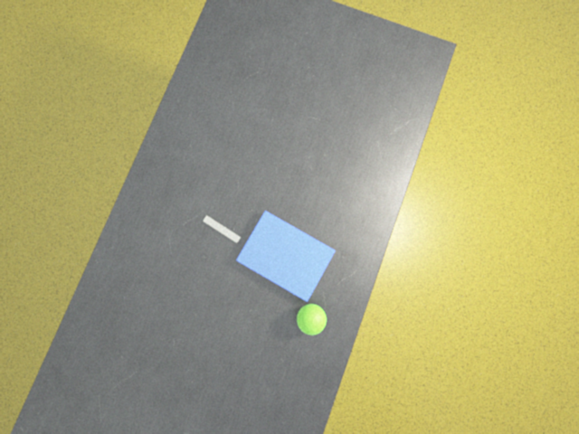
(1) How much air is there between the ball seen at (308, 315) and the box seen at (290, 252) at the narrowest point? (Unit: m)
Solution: 0.006
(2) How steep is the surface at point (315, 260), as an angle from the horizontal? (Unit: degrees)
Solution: 0
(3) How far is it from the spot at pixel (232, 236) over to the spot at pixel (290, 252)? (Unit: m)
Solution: 0.128
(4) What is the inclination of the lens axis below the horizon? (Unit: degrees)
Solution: 84
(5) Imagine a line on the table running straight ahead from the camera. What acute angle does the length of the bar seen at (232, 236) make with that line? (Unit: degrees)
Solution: 59
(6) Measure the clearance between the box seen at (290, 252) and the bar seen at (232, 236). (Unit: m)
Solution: 0.019
